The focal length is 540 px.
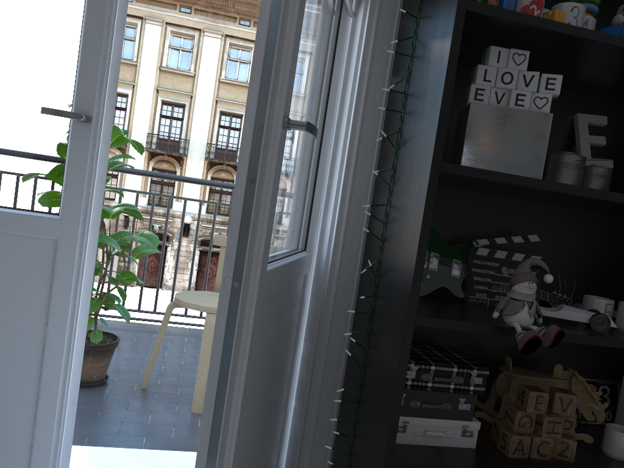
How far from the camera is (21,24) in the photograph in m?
1.35

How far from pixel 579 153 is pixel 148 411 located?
5.99 ft

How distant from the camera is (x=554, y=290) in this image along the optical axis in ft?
4.86

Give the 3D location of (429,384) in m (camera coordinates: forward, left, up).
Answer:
(1.18, -0.26, -0.32)

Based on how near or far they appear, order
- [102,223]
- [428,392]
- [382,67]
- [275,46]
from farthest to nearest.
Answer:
[102,223], [382,67], [428,392], [275,46]

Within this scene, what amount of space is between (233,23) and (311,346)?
23.6 meters

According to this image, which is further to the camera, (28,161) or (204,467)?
(28,161)

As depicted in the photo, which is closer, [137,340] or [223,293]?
[223,293]

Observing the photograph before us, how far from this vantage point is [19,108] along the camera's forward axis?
53.9 inches

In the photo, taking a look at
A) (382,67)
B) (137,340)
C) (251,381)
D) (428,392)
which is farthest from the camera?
(137,340)

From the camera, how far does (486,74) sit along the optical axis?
1107mm

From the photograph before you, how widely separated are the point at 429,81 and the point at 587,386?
2.74 ft

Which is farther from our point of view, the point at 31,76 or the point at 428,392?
the point at 31,76

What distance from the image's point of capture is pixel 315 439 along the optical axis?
4.64 ft

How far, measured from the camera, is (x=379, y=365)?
1150mm

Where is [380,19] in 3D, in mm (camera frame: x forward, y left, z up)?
(1352, -172, 548)

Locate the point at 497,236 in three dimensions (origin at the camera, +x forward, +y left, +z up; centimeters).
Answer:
(143, -49, 0)

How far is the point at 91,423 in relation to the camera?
2015 mm

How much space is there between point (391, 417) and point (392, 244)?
0.36 meters

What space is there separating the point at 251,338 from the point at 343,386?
1.72 ft

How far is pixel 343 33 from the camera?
4.74ft

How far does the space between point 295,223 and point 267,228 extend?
35 centimetres

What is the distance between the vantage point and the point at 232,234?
96 cm
